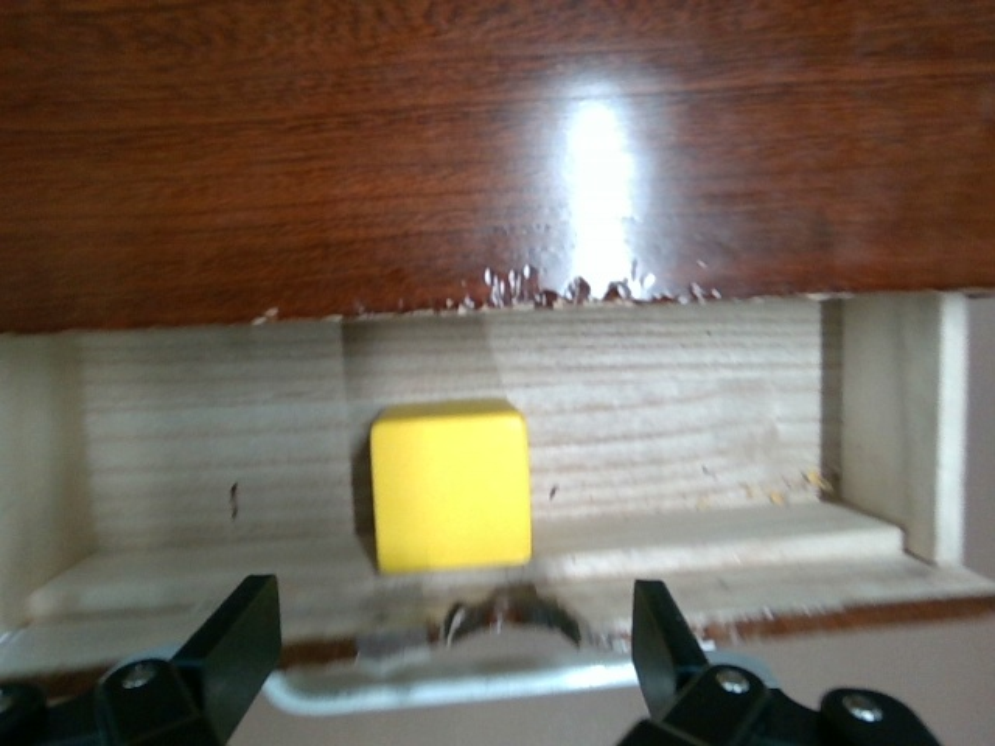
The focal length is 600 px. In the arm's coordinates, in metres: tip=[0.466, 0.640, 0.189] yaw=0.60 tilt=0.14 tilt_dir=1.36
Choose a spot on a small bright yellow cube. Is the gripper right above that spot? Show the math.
Small bright yellow cube: pixel (451, 459)
Spot straight below the gripper: (457, 562)
Offset right in the picture ≈ -0.001 m
Offset up in the picture ≈ 0.034 m
Picture right, in the arm's axes = (cos(yaw), sin(yaw)) = (cos(0.60), sin(0.60)) = (0.825, 0.565)
Picture up, in the arm's axes = (-sin(yaw), cos(yaw)) = (-0.565, 0.825)
Move = offset right × picture right + offset up × picture up = -0.001 × (0.825, 0.565) + 0.034 × (-0.565, 0.825) = (-0.020, 0.027) m
New position = tip + move = (0.466, 0.640) + (-0.020, 0.027) = (0.446, 0.667) m
Length of the move = √((-0.020)² + 0.027²) = 0.034 m
Lined up (within 0.02 m)? 0.034 ≥ 0.02, so no
